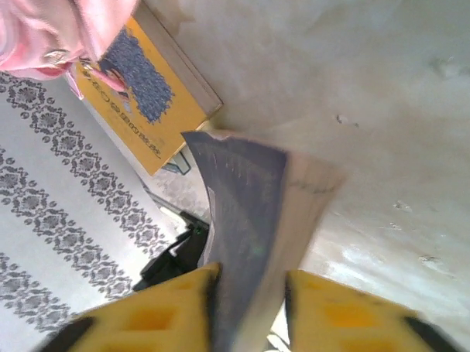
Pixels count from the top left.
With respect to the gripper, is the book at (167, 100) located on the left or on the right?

left

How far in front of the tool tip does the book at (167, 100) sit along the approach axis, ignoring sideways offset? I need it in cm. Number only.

16.5

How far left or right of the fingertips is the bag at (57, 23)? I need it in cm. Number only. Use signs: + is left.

10.6

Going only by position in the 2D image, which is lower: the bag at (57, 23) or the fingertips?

The fingertips.

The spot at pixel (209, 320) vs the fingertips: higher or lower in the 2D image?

Lower.

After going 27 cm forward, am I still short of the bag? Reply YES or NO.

NO.

